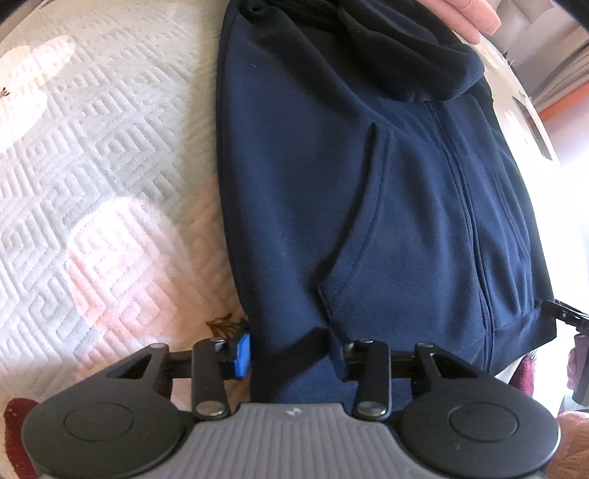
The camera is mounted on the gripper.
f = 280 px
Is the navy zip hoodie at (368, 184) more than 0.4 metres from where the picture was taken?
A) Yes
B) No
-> B
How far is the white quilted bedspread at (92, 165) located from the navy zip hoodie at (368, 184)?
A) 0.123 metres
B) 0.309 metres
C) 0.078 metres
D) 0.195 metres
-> D
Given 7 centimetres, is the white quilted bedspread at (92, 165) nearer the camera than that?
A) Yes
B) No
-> B
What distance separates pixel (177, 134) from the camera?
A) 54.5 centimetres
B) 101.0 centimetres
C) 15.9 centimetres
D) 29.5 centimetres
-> C
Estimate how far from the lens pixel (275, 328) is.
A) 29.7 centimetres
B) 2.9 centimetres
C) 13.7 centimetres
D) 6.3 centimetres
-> C
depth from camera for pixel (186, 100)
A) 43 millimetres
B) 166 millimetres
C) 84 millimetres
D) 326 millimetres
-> B
